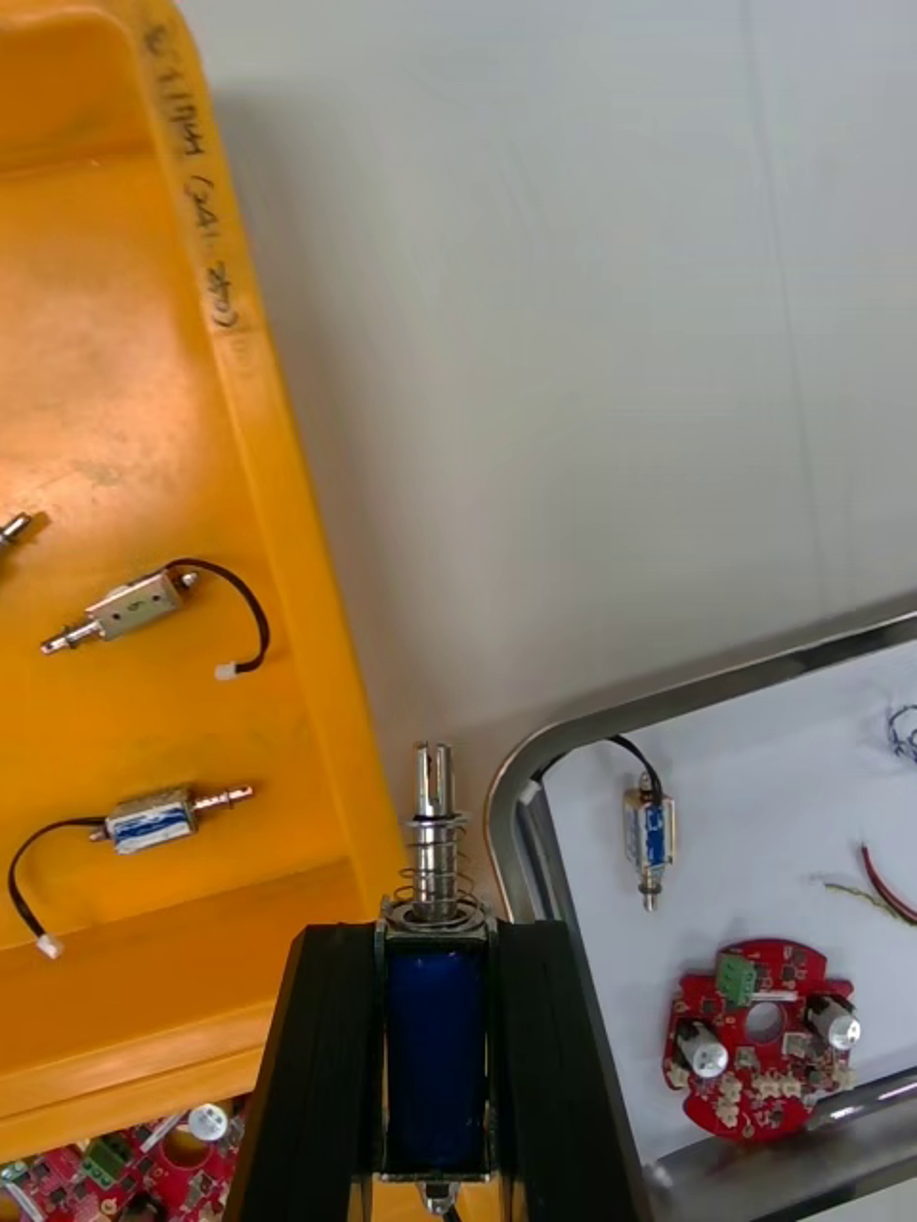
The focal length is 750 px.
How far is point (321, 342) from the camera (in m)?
0.27
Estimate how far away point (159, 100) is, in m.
0.19
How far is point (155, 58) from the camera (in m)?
0.18
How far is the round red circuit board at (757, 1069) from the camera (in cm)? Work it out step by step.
Actual size ≈ 9.3 cm
Edge pixels: (756, 1141), (760, 940)
Size in pixels = √((760 - 756)² + (1141 - 940)²) = 201 px
Depth = focal length × actual size / size in pixels = 750 × 9.3 / 201 = 34.7 cm
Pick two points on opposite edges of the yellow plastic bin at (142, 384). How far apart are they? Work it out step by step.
Actual size ≈ 29.8 cm
Edge pixels: (200, 75), (200, 1098)
Size in pixels = 1098 - 75 = 1023 px
